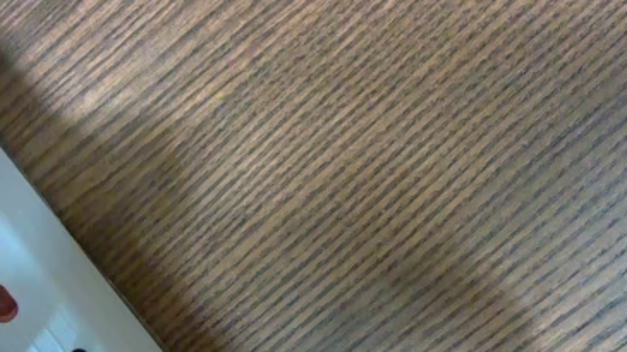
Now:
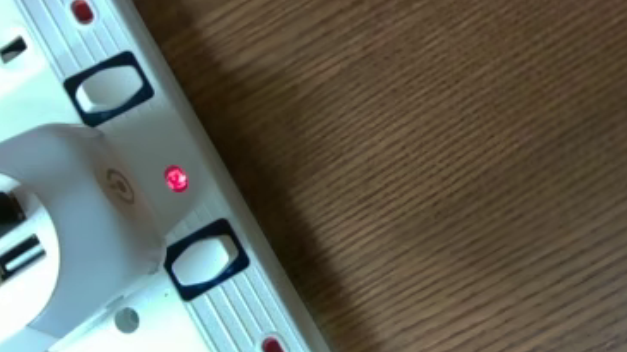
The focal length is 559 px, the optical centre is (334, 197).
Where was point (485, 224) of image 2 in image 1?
[466, 286]
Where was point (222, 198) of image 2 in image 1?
[75, 317]
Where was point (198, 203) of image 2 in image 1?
[38, 333]
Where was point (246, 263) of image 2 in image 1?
out of view
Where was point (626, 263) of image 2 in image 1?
out of view
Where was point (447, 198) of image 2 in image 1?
[406, 257]
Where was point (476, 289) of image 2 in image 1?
out of view
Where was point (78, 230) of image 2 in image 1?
out of view
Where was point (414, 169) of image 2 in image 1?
[353, 223]
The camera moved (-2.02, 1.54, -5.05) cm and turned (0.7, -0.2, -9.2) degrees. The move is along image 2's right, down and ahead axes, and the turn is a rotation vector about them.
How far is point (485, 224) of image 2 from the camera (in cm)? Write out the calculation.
Match in image 1: (466, 286)
Lens distortion: small
Corrected for the turn = (466, 286) rotated by (-0.7, 0.2, 9.2) degrees = (452, 313)
Shift in y = 313 − 224 = 89 px
Pixels from centre = 313 − 197 = 116 px
Depth = (focal length × move down − pixels from centre × move ahead) / shift = (559 × 1.54 − 116 × (-5.05)) / 89 = (860.86 − (-585.8)) / 89 = 1446.66 / 89 = 16.3 cm
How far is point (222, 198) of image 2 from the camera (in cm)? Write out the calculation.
Match in image 1: (75, 317)
Lens distortion: small
Corrected for the turn = (75, 317) rotated by (-0.7, 0.2, 9.2) degrees = (60, 281)
Shift in x = 60 − 222 = -162 px
Pixels from centre = 60 − 334 = -274 px
Depth = (focal length × move right − pixels from centre × move ahead) / shift = (559 × (-2.02) − (-274) × (-5.05)) / (-162) = (-1129.18 − 1383.7) / (-162) = -2512.88 / (-162) = 15.5 cm
